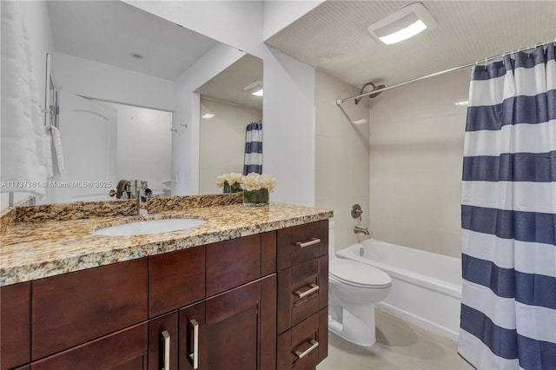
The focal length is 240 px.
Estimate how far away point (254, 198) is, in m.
1.411
